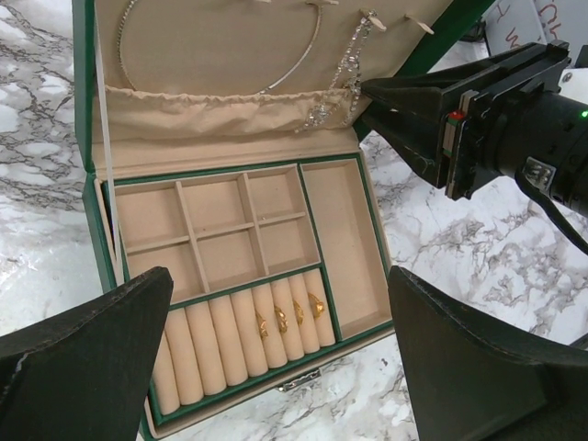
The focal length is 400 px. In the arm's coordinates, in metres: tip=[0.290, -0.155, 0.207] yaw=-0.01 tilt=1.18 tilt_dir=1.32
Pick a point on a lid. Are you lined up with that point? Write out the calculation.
Lid: pixel (209, 50)
Spot straight below the gripper: (163, 300)
Offset right in the picture ~ -0.016 m, after correcting for the viewing angle (in raw pixels, the point is right of the landing spot)
Offset up in the picture ~ 0.127 m
Picture right, in the arm's axes = (cos(yaw), sin(yaw)) = (cos(-0.01), sin(-0.01)) = (1.000, -0.010)
Picture up, in the arm's axes = (-sin(yaw), cos(yaw)) = (0.010, 1.000)
Move = offset right * picture right + offset up * picture up = -0.016 * (1.000, -0.010) + 0.127 * (0.010, 1.000) = (-0.015, 0.127) m
Target = tip + move = (0.290, -0.155) + (-0.015, 0.127) = (0.275, -0.028) m
Length of the move = sqrt((-0.015)**2 + 0.127**2) = 0.128 m
Lined up (within 0.02 m)? 0.128 >= 0.02, so no
